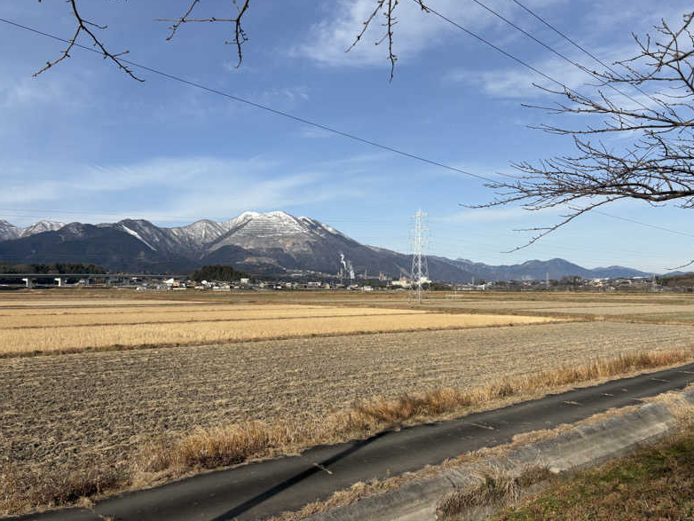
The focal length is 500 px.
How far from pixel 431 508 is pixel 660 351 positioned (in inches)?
1035

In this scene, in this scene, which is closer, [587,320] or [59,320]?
[59,320]

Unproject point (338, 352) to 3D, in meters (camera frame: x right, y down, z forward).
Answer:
(-0.51, 5.59, 30.27)

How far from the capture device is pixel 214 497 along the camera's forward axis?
7534mm

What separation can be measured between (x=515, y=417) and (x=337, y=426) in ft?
15.5

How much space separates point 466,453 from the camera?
9.70m

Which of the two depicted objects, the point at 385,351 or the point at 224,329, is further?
the point at 224,329

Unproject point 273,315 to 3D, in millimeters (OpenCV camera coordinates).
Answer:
(-9119, 6900, 62545)

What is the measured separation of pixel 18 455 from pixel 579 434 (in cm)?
1136

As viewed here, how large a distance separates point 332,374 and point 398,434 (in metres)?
10.9

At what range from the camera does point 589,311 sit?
74715 mm

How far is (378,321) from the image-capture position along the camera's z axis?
5421cm

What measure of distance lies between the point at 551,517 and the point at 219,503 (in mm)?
4542

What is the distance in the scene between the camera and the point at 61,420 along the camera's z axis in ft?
45.4

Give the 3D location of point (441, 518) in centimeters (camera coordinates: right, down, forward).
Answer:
(125, 341, 660)

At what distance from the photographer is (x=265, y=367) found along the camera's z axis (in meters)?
24.1

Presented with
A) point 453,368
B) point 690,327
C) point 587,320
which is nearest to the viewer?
point 453,368

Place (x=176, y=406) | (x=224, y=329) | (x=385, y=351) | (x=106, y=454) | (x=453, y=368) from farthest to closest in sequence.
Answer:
1. (x=224, y=329)
2. (x=385, y=351)
3. (x=453, y=368)
4. (x=176, y=406)
5. (x=106, y=454)

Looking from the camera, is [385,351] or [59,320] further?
[59,320]

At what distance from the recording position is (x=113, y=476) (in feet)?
28.4

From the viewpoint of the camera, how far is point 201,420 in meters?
13.9

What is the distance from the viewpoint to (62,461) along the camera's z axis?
10.2m

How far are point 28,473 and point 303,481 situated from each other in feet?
17.2
